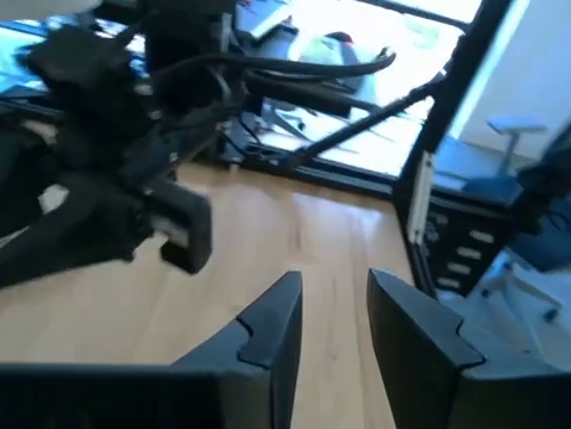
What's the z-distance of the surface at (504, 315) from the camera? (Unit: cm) 169.0 cm
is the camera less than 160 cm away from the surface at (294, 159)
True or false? true
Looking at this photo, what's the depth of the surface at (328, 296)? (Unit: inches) 19.8 in
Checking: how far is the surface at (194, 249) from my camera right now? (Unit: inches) 8.9 in
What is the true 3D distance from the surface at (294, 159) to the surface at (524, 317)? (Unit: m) 1.551 m
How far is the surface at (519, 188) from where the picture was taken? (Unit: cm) 73.1 cm
